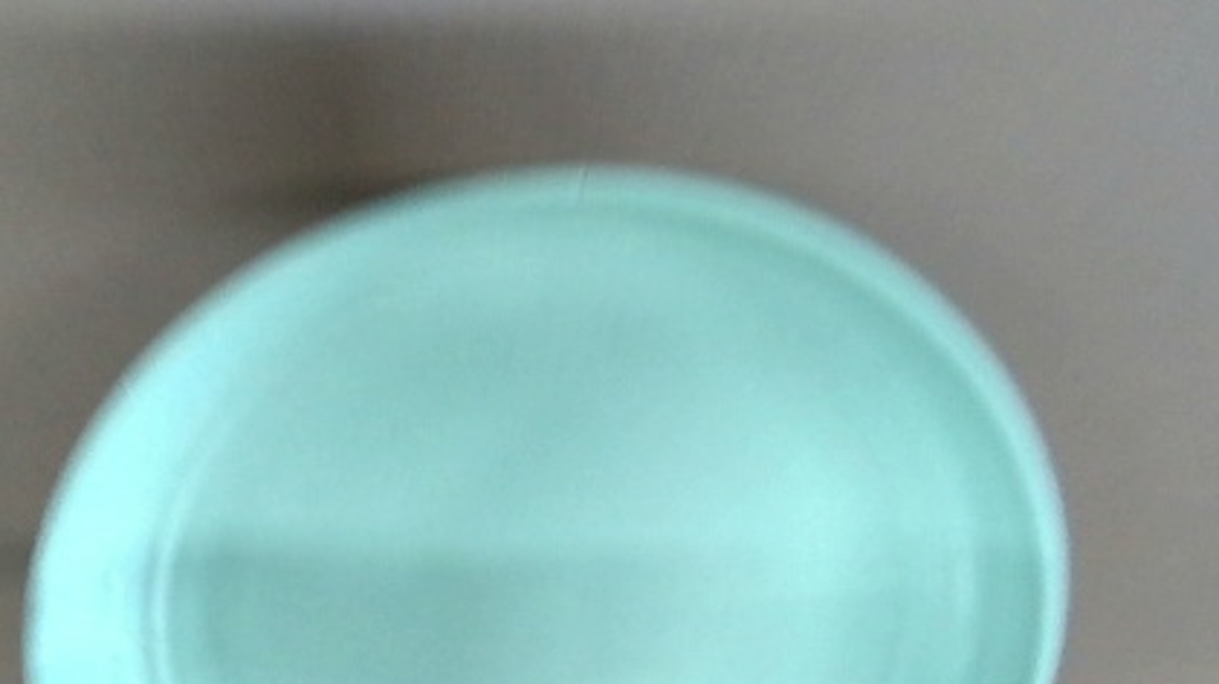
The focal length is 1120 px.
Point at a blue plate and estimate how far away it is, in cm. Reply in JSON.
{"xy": [618, 459], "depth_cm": 22.0}
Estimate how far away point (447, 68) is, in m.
0.193
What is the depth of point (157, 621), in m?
0.225
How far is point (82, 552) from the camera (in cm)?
20.7
